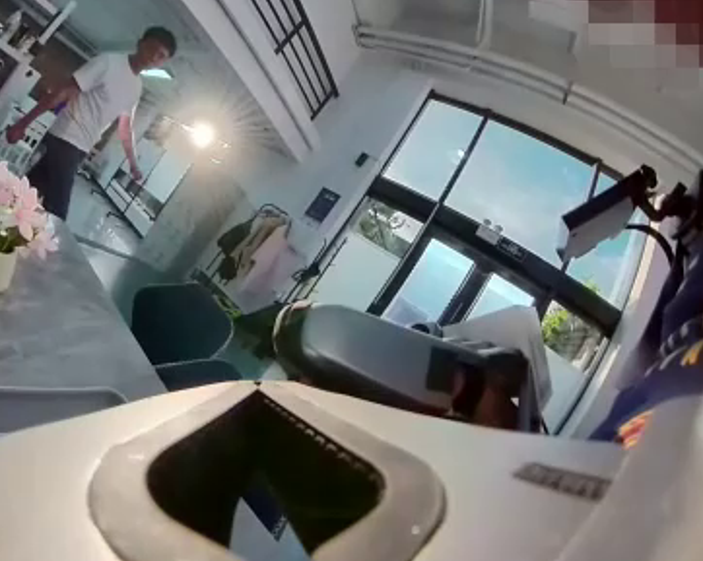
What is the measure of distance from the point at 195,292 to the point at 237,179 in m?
3.859

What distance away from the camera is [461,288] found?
3671 millimetres

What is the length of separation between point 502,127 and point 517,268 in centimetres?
204.7

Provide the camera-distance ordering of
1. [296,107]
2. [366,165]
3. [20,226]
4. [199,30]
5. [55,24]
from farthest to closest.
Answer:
[366,165], [296,107], [199,30], [55,24], [20,226]

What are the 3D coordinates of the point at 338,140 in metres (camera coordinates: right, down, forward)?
(-0.104, -2.028, 4.067)

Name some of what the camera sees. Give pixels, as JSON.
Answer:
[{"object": "standing person", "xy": [101, 113]}]

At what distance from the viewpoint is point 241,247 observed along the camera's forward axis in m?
3.363

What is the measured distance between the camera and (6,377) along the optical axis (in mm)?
204

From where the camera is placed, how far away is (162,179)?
14.047ft

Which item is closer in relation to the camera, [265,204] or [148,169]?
[265,204]

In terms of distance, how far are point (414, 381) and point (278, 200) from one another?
4158mm

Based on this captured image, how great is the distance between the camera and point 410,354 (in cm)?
13.5

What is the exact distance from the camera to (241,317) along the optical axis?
10.798 feet

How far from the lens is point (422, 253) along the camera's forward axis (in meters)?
3.817

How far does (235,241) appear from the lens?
3.395 metres

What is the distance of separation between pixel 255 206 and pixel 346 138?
5.512ft

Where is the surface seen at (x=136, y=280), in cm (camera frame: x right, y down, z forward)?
(-278.6, 6.6, 319.3)

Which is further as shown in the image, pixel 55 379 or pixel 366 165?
pixel 366 165
